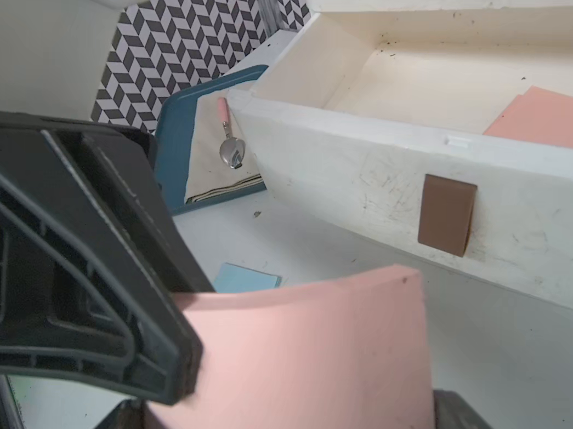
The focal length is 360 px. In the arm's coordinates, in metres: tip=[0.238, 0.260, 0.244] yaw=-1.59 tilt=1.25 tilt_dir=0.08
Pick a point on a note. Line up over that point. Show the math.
Note: pixel (308, 367)
Going straight down, the gripper lands at: (267, 408)
Offset right in the image ~ 0.016 m
Offset up in the image ~ -0.003 m
Image right, in the arm's axes = (cos(yaw), sin(yaw)) = (cos(-1.59), sin(-1.59)) = (-0.019, -1.000)
Image up, in the arm's axes = (-sin(yaw), cos(yaw)) = (1.000, -0.019)
Move = offset right * image right + offset up * image up = 0.016 * (-0.019, -1.000) + (-0.003) * (1.000, -0.019) = (-0.003, -0.016) m
New position = tip + move = (0.238, 0.260) + (-0.003, -0.016) = (0.235, 0.244) m
Distance to move = sqrt((-0.003)**2 + (-0.016)**2) = 0.016 m
Lined up to begin with (within 0.02 m)? 0.016 < 0.02, so yes
